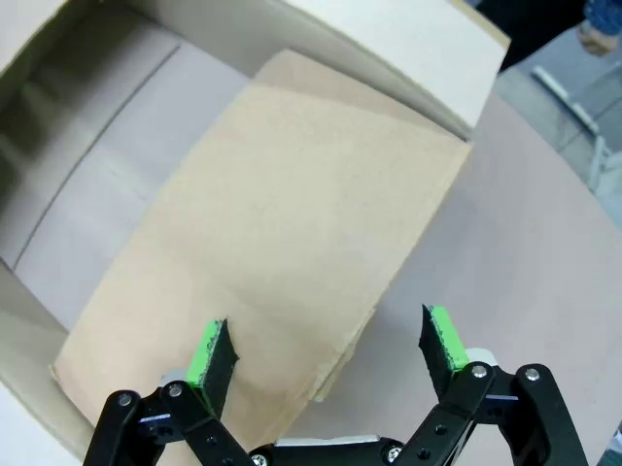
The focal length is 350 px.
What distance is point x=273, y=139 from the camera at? About 17.3 cm
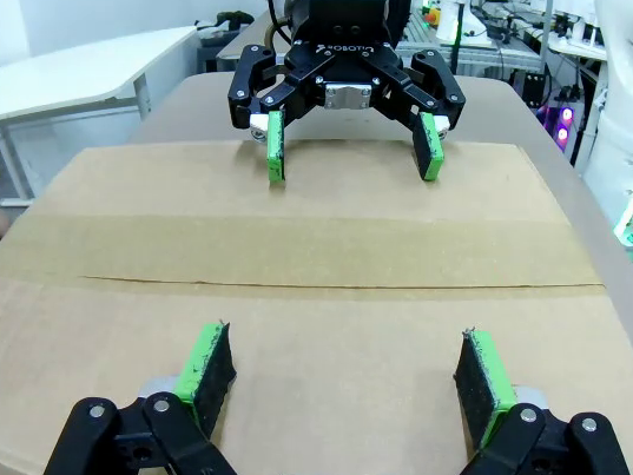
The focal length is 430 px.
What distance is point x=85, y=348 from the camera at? About 15.2 cm
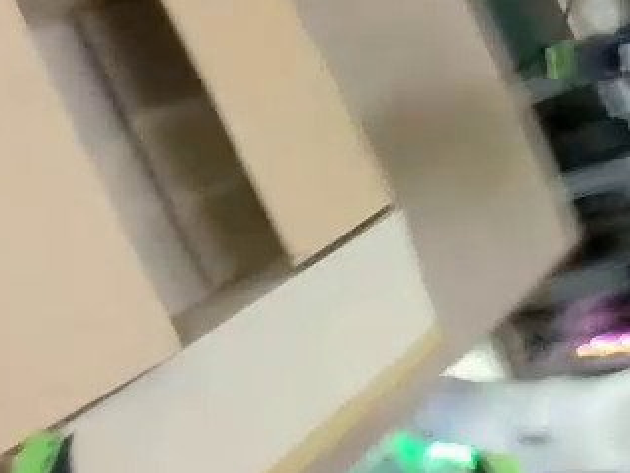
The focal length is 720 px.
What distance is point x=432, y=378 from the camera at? About 70.4 cm
